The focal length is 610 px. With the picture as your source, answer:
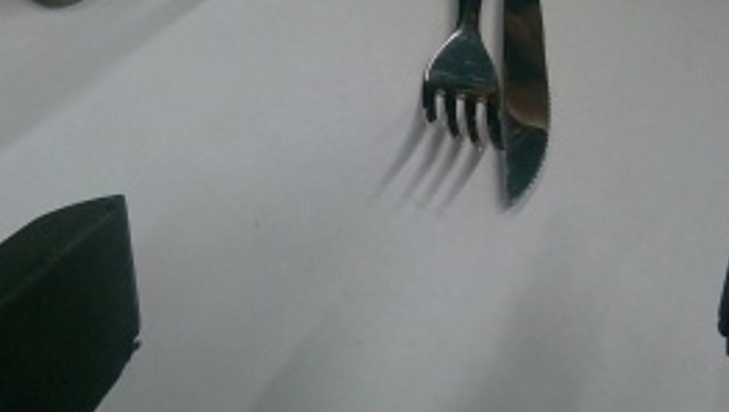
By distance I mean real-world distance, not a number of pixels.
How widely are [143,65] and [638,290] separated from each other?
15.5 centimetres

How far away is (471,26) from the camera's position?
203mm

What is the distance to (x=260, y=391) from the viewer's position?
5.16 inches

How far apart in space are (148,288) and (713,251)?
0.146 metres

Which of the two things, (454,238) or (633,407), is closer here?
(633,407)

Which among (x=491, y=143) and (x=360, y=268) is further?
(x=491, y=143)

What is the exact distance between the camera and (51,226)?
0.076m

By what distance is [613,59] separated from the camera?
20.6 cm

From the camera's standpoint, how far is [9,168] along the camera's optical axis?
0.158 m

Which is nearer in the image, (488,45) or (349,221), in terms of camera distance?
(349,221)

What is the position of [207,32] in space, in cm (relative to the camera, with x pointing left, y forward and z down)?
(5.1, 19.5, -5.7)

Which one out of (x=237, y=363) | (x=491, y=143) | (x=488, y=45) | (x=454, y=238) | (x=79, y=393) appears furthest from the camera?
(x=488, y=45)

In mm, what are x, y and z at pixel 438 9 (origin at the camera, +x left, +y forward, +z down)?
(-26, 213, -70)

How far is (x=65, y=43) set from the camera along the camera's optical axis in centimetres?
18.6

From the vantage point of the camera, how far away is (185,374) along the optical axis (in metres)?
0.131

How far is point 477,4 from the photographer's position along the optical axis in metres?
0.210

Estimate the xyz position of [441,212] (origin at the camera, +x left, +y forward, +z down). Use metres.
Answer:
(-0.021, 0.162, 0.002)

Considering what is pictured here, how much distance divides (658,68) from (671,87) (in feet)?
0.033

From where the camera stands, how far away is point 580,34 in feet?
0.696

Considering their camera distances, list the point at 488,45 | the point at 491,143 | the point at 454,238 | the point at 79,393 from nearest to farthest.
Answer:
1. the point at 79,393
2. the point at 454,238
3. the point at 491,143
4. the point at 488,45

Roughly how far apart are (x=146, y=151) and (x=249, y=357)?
6.6cm

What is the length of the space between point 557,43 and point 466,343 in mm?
120

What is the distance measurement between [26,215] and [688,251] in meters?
0.172
